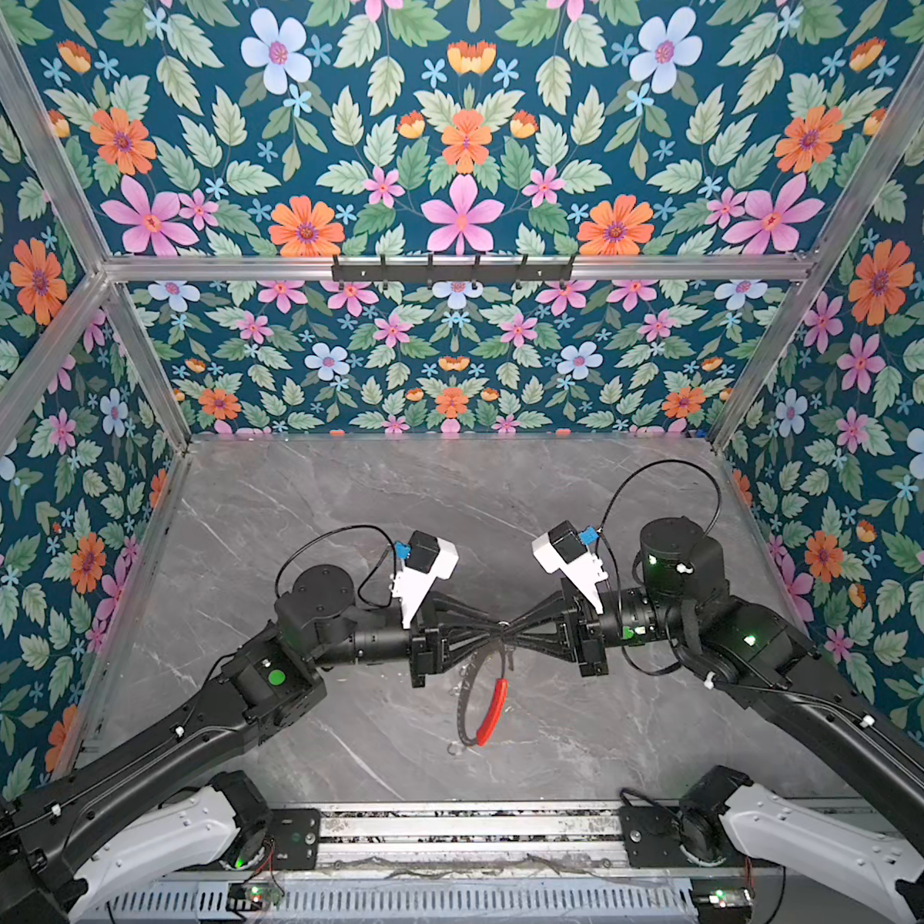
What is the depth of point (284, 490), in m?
1.149
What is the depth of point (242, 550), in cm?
105.1
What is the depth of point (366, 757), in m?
0.832
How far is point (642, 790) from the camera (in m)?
0.799
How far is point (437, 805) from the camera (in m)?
0.787
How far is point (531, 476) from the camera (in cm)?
117.2
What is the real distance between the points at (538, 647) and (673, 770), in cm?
39.7
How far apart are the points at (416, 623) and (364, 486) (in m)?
0.616
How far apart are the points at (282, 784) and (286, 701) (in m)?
0.371
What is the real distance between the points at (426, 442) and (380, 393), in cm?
14.6
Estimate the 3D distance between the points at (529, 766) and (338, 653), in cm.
42.3
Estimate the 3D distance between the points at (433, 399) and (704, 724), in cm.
76.3
